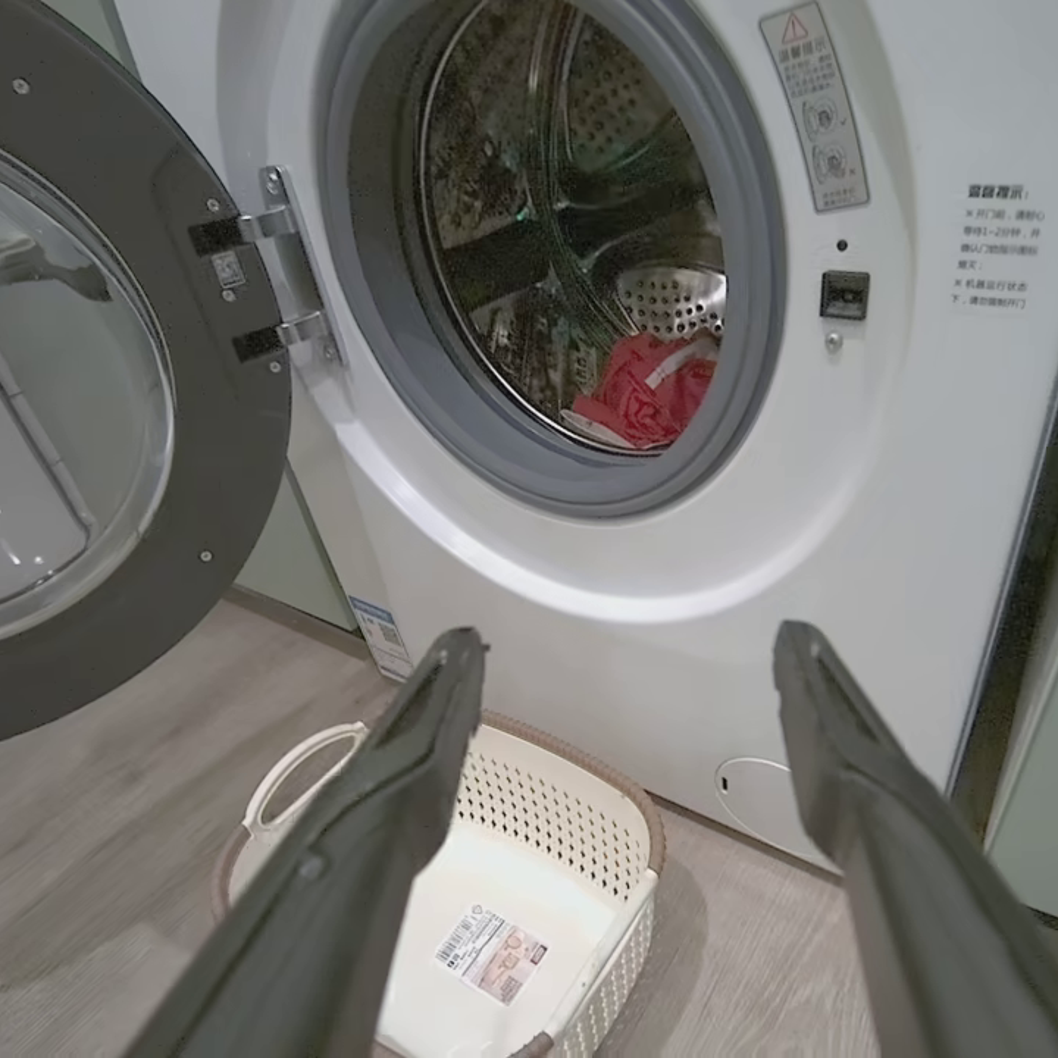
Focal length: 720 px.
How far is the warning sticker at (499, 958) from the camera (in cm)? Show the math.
True size ~ 7.5 cm
Edge pixels: (453, 930), (529, 977)
Size in pixels = sqrt((529 - 453)**2 + (977 - 930)**2) = 89 px
Distance = focal length * true size / size in pixels = 720 * 7.5 / 89 = 60.7 cm
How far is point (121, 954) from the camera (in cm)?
62.1
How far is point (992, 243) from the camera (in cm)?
28.0
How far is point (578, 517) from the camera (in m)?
0.534
